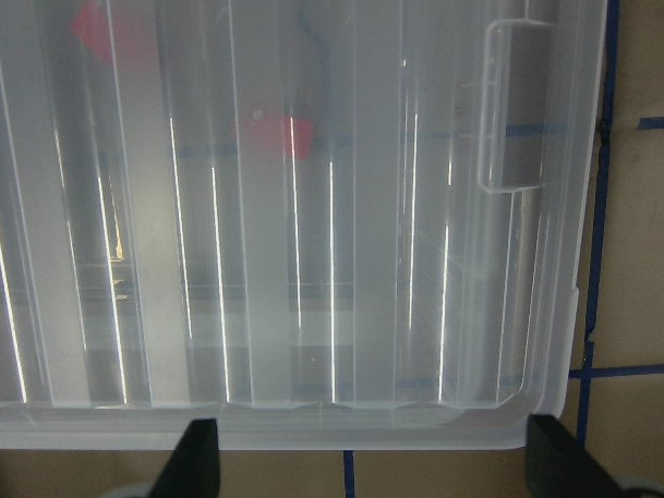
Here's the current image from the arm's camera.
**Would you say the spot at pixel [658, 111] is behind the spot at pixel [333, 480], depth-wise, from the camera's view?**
No.

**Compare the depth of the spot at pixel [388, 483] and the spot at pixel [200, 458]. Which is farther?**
The spot at pixel [388, 483].

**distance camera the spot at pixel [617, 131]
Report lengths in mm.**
436 millimetres.

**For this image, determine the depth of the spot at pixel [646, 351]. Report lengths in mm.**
492 millimetres.

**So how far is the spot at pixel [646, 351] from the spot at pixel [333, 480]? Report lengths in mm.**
340 millimetres.

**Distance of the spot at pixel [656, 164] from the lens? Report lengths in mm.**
444 millimetres.

